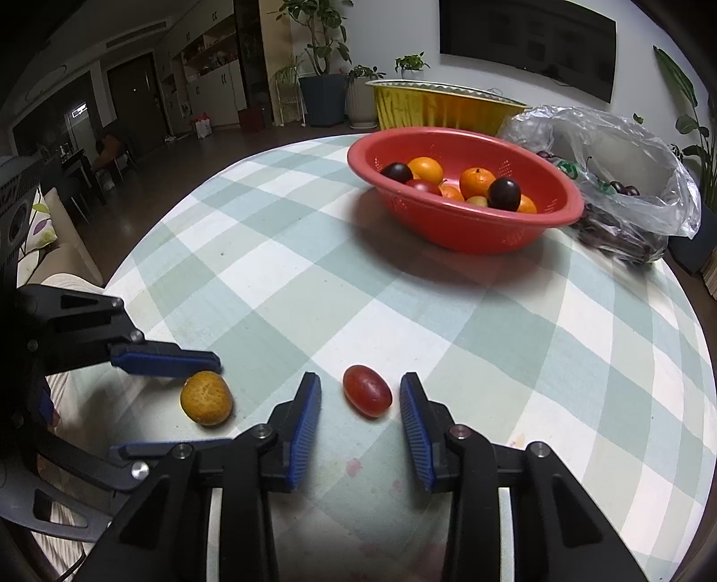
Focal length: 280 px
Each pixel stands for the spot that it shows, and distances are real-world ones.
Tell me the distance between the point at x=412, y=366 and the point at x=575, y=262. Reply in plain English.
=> About 18.5cm, straight-line.
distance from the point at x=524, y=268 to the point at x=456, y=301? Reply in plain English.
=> About 7.2cm.
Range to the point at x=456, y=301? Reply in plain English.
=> Somewhere near 16.4cm.
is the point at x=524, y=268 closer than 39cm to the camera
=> yes
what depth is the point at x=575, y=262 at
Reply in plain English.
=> About 18.5cm.
